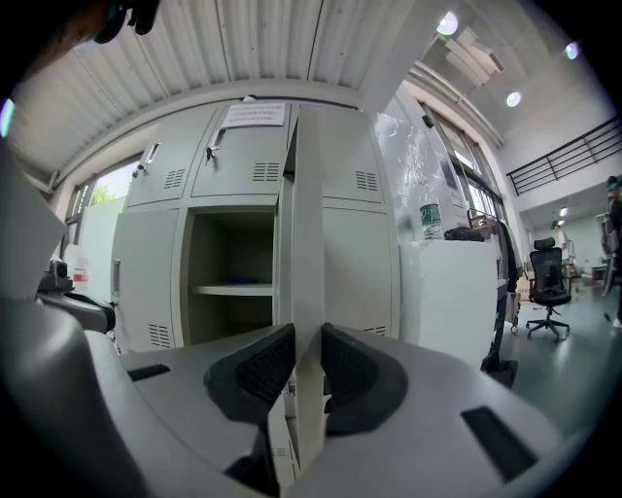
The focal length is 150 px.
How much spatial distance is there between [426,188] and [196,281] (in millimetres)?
796

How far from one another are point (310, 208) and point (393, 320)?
398 mm

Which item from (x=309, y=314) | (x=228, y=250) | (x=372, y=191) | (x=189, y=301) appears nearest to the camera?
(x=309, y=314)

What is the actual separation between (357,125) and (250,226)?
0.558 metres

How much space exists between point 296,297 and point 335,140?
1.675 ft

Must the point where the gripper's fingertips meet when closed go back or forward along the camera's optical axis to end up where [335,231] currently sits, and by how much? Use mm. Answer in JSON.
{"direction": "forward", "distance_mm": 255}

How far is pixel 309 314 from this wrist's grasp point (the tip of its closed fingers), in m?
0.010

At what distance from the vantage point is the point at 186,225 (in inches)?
12.37

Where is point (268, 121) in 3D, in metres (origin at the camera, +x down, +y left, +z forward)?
(-0.436, 0.138, 0.386)

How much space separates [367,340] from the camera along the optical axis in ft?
0.238

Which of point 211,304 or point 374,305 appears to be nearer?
point 374,305

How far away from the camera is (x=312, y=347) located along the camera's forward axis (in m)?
0.100

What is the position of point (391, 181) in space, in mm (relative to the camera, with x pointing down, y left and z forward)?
(-232, -268, 423)

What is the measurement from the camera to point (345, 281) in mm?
347

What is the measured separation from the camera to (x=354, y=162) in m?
0.406

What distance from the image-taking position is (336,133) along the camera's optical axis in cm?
41.6

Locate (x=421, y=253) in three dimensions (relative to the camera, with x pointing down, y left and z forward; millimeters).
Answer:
(5, -305, 347)

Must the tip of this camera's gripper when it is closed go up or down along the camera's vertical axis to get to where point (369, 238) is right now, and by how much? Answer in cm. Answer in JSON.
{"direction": "up", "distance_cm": 8.7}

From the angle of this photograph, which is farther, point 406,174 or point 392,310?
point 406,174

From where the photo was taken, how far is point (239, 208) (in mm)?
351

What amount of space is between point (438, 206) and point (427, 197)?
5.0 cm

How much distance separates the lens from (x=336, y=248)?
35.6 cm

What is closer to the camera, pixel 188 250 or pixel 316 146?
pixel 316 146

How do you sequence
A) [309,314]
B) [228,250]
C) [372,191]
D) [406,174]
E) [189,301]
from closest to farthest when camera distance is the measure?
[309,314] < [189,301] < [372,191] < [406,174] < [228,250]

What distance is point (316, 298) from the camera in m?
0.104

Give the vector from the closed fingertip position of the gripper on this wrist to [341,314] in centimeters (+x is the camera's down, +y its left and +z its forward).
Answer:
(9.9, -8.3, 22.8)

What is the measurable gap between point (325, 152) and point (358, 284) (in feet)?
1.293
